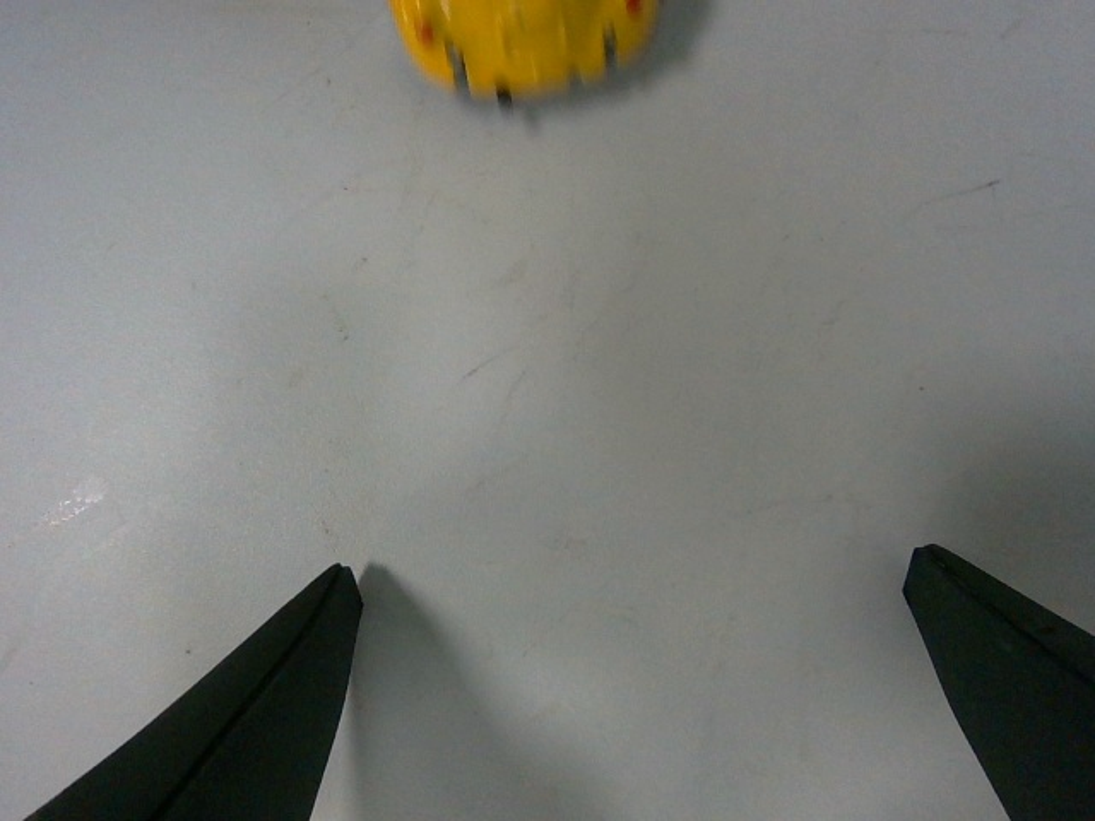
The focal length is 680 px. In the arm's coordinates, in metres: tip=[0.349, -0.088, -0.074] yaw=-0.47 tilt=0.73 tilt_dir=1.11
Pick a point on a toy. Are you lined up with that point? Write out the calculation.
Toy: at (522, 41)
Spot straight below the gripper: (598, 570)
Error right in the image ~ -0.013 m
Error up in the image ~ 0.082 m
Image right, in the arm's axes = (cos(yaw), sin(yaw)) = (cos(-0.47), sin(-0.47)) = (0.892, -0.453)
Image up, in the arm's axes = (-sin(yaw), cos(yaw)) = (0.453, 0.892)
Move = error right * image right + error up * image up = -0.013 * (0.892, -0.453) + 0.082 * (0.453, 0.892) = (0.026, 0.079) m
New position = tip + move = (0.349, -0.088) + (0.026, 0.079) = (0.375, -0.009) m
Length of the move = sqrt(0.026**2 + 0.079**2) = 0.083 m
Lined up (within 0.02 m)? 0.083 >= 0.02, so no
